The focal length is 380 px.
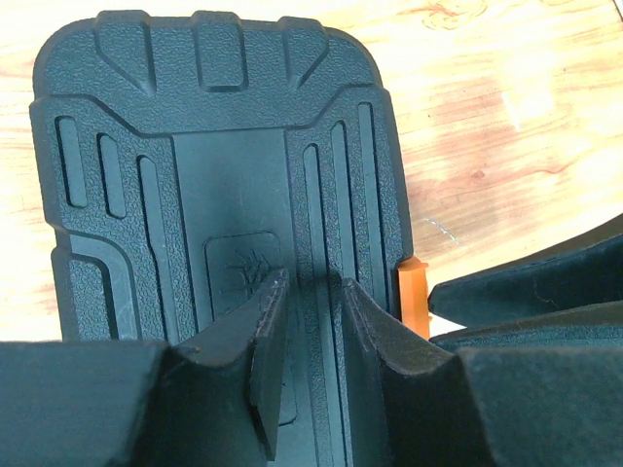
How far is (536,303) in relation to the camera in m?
0.15

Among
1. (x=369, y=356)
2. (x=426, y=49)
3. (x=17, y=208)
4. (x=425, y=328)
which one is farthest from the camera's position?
(x=426, y=49)

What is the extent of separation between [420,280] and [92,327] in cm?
12.4

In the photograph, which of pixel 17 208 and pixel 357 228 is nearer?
pixel 357 228

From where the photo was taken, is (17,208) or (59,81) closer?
(59,81)

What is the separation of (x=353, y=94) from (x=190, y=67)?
0.202 ft

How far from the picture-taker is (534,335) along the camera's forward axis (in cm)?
11.2

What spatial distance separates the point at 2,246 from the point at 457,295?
0.21 metres

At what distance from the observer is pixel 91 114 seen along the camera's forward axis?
12.8cm

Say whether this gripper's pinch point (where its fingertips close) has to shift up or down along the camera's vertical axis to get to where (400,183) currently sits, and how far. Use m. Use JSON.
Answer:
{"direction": "up", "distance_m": 0.041}

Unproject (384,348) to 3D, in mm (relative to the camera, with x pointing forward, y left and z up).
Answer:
(78, -14, -23)

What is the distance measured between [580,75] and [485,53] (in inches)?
2.96

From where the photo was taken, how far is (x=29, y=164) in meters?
0.18

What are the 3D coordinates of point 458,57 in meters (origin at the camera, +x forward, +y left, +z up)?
(0.233, -0.088, 0.111)

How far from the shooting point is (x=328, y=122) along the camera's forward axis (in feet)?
0.48

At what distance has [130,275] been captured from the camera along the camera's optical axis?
0.437 ft

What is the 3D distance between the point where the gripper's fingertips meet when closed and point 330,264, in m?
0.01

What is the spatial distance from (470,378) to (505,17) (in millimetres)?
277

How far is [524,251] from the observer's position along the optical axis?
0.25 meters

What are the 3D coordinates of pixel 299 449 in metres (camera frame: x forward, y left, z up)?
(0.152, 0.007, -0.086)

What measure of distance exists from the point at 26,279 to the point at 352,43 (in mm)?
189

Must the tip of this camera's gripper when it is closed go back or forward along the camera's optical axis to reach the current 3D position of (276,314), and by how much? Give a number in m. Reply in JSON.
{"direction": "back", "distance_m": 0.046}

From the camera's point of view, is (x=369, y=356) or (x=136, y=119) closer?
(x=369, y=356)

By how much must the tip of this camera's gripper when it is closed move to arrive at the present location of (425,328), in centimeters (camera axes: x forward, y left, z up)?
(0.9, -4.6, -2.0)

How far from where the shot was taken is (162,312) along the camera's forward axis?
0.447 feet

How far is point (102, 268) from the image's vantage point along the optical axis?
0.430 ft

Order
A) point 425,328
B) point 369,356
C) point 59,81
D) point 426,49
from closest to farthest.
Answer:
point 369,356, point 59,81, point 425,328, point 426,49
